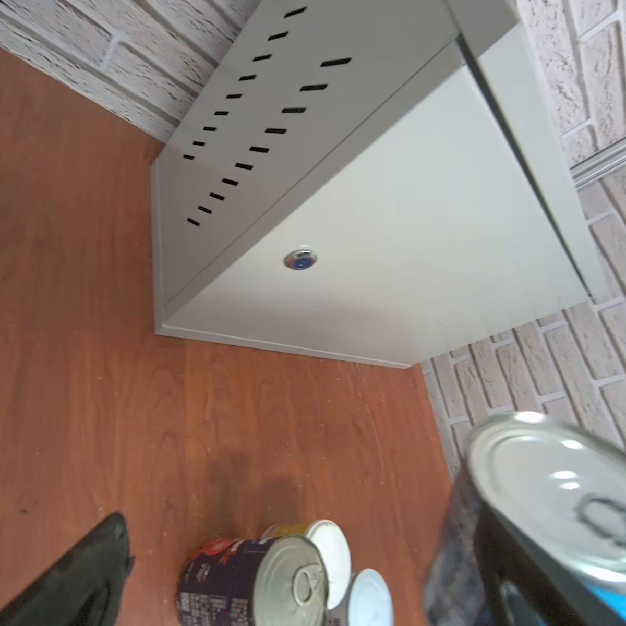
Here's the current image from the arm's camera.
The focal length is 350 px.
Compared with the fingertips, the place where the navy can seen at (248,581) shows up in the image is lower.
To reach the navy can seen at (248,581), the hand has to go left.
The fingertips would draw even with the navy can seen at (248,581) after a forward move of 0.084 meters.
